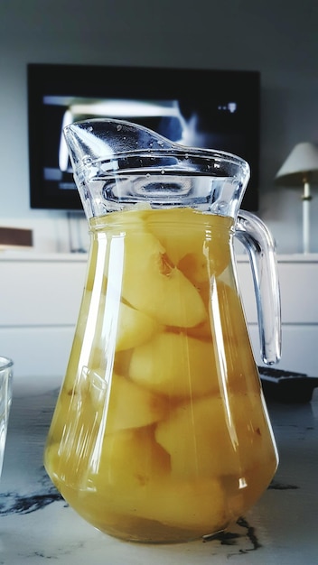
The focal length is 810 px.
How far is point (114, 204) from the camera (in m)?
0.543
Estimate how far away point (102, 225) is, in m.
0.544
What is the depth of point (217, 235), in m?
0.545
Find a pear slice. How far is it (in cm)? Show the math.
Position in the image: (217, 437)
Edge pixels: (158, 442), (269, 431)
Size in pixels = √((269 - 158)² + (442 - 431)²) = 112 px
Actual size ≈ 7.0 cm
Depth = focal length · actual size / size in pixels = 810 · 7.0 / 112 = 50.6 cm
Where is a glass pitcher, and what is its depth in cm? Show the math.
Position in the image: (163, 343)
Edge pixels: (156, 134), (167, 541)
Size in pixels = √((167 - 156)² + (541 - 134)²) = 407 px
Actual size ≈ 26.4 cm
Depth = focal length · actual size / size in pixels = 810 · 26.4 / 407 = 52.5 cm
